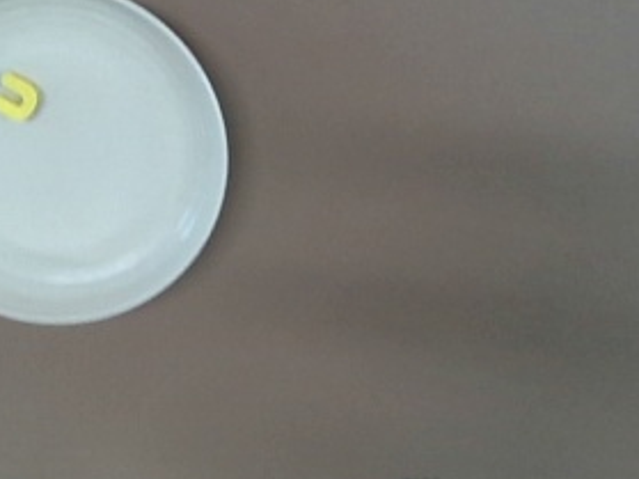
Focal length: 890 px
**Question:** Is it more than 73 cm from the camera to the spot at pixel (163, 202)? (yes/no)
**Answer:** No

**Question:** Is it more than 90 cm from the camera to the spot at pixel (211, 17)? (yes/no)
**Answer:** No

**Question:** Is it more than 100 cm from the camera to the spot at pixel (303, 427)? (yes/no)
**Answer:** No

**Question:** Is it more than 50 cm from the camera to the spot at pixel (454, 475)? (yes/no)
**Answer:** Yes

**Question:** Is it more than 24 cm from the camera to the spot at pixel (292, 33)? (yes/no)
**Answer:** Yes

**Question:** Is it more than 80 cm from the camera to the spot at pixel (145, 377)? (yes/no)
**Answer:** No

